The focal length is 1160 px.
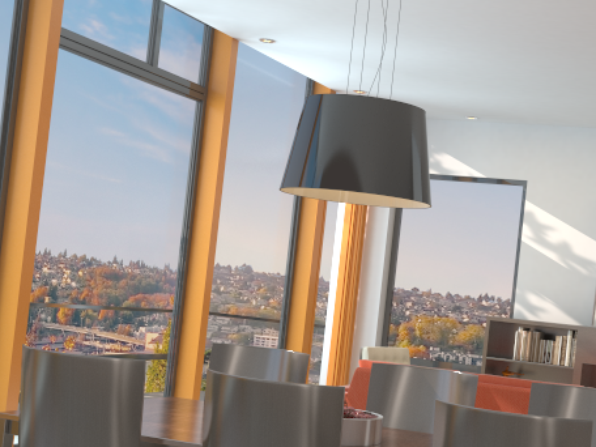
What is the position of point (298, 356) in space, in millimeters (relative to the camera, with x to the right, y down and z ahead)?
(4, 586, 5131)

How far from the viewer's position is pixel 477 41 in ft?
27.3

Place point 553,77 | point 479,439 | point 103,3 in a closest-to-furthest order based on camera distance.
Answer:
point 479,439 → point 103,3 → point 553,77

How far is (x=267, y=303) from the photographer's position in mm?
10651

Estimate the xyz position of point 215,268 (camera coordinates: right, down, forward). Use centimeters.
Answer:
(-68, 38, 973)

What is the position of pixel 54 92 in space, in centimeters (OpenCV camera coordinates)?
(-154, -83, 768)

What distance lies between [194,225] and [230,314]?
1.09 m

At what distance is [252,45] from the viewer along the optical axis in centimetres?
950

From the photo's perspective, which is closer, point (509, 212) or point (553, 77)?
point (553, 77)

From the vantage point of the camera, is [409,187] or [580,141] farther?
[580,141]

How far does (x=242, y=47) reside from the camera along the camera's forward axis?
9.87 metres

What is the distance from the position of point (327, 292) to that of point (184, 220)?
9.06ft

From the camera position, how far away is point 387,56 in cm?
927

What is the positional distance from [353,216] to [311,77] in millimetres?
1939

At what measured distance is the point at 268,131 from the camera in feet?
34.2

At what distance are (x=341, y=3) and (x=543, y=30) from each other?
136cm

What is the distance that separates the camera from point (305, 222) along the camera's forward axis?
36.2 ft

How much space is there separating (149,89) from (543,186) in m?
4.62

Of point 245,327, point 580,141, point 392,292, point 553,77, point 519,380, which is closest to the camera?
point 519,380

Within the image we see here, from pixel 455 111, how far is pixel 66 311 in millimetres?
4998

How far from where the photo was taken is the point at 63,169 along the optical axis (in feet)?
25.7

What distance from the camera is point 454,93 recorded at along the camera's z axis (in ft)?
34.4

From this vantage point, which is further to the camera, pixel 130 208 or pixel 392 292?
pixel 392 292
